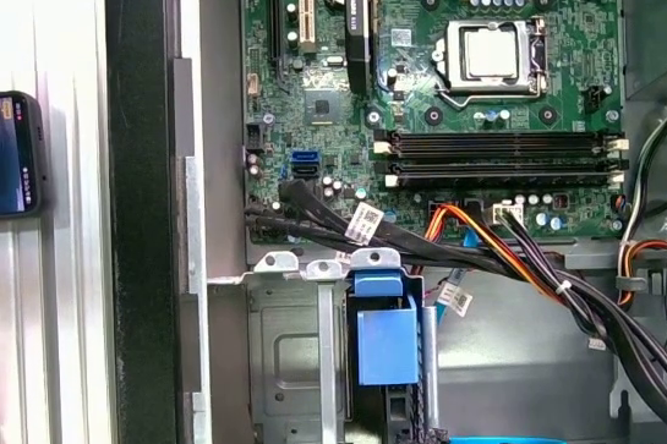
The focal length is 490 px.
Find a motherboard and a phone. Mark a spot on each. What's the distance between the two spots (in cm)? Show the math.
Motherboard: pixel (408, 92), depth ≈ 31.0 cm
Phone: pixel (21, 143), depth ≈ 30.1 cm
Offset across the image ≈ 24.6 cm
Depth offset = 31.0 - 30.1 = 0.9 cm
Distance = √(offset across the image² + depth offset²) = √(24.6² + 0.9²) = 24.6 cm
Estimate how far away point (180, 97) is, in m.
0.15
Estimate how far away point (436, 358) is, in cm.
18.2
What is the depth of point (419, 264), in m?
0.25
